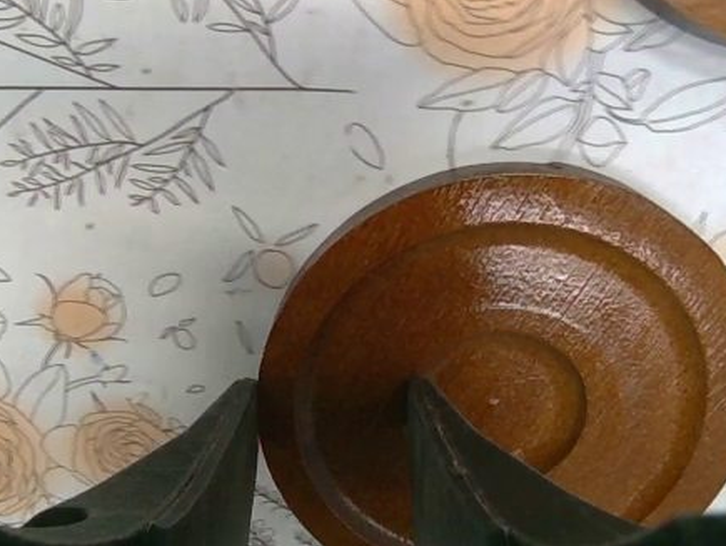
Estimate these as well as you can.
[INFO] lens-to-floral-patterned tabletop located at [57, 106] distance (cm): 13.6
[INFO] the round reddish-brown wooden coaster located at [539, 358] depth (cm): 14.6
[INFO] the surface at [708, 521] camera range (cm): 3.4
